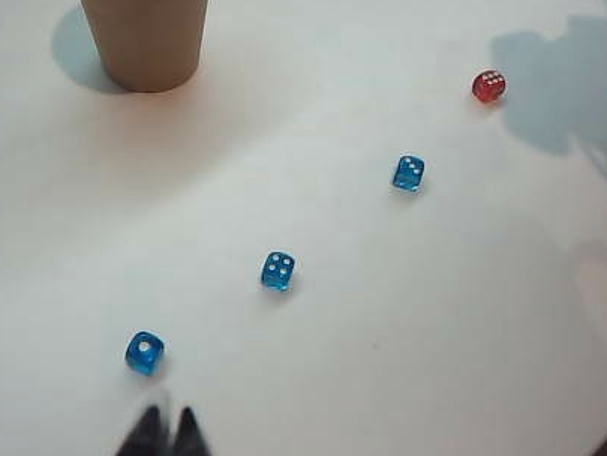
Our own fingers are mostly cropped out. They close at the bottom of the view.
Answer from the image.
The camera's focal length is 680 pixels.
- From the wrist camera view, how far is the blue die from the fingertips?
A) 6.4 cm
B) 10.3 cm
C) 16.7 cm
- C
